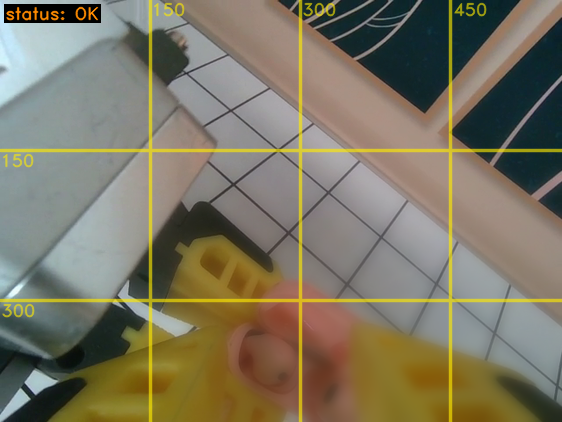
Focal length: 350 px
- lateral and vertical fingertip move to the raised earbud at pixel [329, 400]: Right by 1.5 centimetres, down by 3.8 centimetres.
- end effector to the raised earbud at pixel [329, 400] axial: 1.0 centimetres.
